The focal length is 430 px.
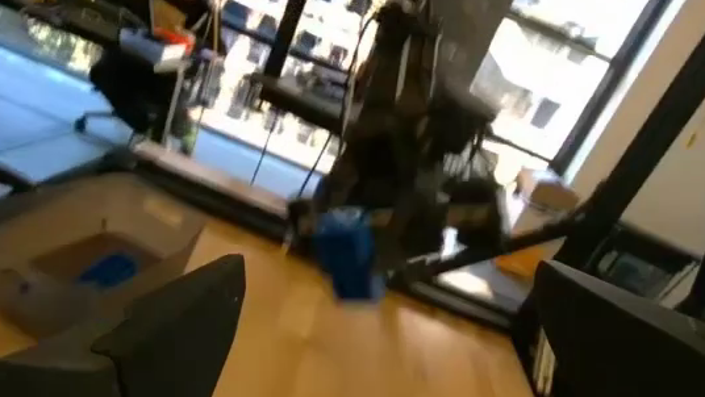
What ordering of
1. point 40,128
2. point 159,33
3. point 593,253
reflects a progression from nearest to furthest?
point 593,253, point 159,33, point 40,128

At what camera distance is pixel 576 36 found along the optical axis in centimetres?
329.2

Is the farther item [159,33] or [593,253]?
[159,33]

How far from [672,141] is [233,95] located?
319.8cm

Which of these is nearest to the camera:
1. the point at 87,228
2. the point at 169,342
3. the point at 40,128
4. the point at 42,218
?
the point at 169,342

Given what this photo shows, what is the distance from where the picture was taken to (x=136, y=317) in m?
0.069

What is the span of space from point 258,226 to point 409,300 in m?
0.284

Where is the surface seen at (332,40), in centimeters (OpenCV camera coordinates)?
(-15.6, -119.8, 321.5)

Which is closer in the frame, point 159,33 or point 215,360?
point 215,360

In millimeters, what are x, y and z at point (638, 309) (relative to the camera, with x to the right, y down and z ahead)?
(51, 20, 75)

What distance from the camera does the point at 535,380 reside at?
2.135ft

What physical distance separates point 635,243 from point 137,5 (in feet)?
12.112

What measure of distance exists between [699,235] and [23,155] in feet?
14.463

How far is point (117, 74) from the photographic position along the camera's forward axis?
2256mm

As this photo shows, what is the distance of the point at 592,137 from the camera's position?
3294 mm

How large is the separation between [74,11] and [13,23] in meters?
2.094

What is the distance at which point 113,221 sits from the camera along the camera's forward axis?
57.1 cm

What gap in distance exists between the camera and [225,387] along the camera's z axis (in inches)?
16.74

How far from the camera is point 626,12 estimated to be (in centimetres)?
319.7

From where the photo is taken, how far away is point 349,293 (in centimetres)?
29.8

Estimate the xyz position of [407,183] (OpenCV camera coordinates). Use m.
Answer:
(0.046, -0.013, 0.359)

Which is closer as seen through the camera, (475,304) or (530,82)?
(475,304)
